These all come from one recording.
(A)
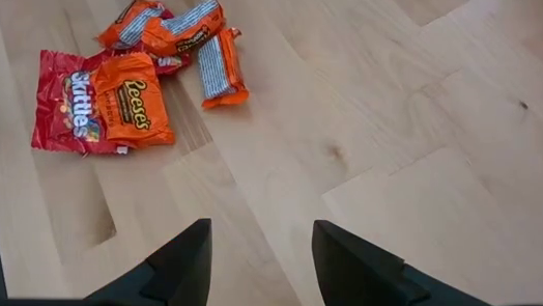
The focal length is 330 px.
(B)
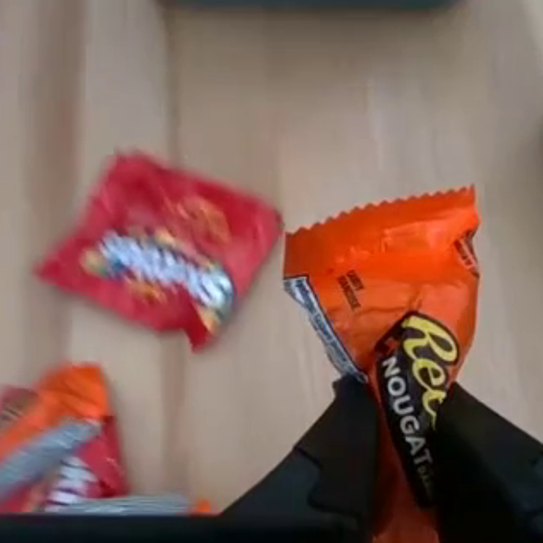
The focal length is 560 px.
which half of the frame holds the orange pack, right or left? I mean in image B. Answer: right
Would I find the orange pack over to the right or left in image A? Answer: left
